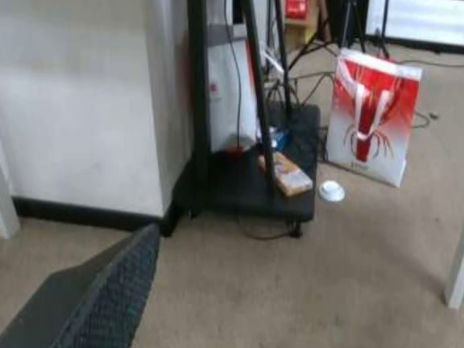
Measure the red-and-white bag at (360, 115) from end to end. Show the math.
Physical span ≈ 27.8 cm
Endpoints: (331, 111), (411, 124)
Apparent span = sqrt((411 - 331)^2 + (124 - 111)^2) = 81 px
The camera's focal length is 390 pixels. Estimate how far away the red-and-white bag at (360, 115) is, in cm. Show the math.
Distance = focal length * physical span / apparent span = 390 * 27.8 / 81 = 133.9 cm
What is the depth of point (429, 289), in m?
1.051
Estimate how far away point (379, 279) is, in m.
1.069
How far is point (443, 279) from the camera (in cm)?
108.7
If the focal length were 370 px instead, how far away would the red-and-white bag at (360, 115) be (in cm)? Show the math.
Distance = focal length * physical span / apparent span = 370 * 27.8 / 81 = 127.0 cm
